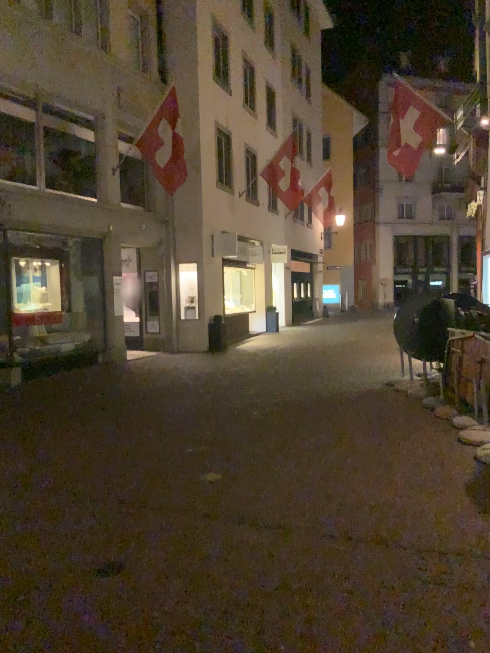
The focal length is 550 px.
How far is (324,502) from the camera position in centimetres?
364

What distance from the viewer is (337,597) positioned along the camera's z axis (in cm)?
258

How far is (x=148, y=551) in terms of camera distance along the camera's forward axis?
321 cm

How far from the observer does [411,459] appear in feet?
14.1

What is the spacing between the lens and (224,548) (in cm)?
315

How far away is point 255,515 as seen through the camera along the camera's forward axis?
11.7 feet

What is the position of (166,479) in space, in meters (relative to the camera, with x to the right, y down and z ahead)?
(-0.63, 1.29, 4.38)

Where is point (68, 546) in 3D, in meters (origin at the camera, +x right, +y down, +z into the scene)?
(-1.08, 1.40, 3.37)

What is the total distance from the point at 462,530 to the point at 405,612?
833 millimetres

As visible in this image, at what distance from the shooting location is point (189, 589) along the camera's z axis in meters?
2.77

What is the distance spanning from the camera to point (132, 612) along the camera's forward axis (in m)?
2.63

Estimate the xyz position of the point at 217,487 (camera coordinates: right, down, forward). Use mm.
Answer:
(-203, 1265, 4105)

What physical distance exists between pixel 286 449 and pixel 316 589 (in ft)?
7.21

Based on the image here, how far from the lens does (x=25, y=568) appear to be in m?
3.14
